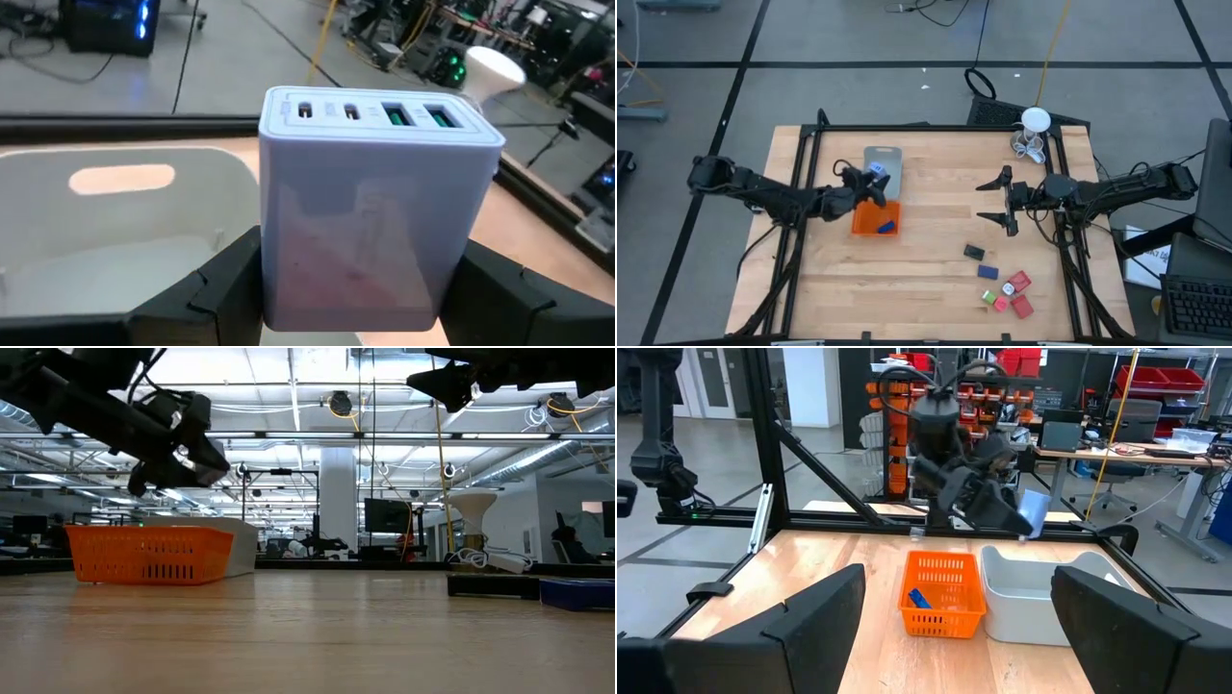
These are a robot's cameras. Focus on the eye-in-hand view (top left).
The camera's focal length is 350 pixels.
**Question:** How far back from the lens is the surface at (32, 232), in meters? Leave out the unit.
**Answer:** 0.200

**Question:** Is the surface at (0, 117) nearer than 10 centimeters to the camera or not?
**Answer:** No

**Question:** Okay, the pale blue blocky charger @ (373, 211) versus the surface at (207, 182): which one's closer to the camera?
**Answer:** pale blue blocky charger @ (373, 211)

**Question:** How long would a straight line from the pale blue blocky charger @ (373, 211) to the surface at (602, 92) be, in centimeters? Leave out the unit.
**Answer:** 116.9

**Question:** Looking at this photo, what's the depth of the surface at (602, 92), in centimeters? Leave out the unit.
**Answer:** 92.1

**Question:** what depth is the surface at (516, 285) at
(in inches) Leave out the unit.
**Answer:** 2.6

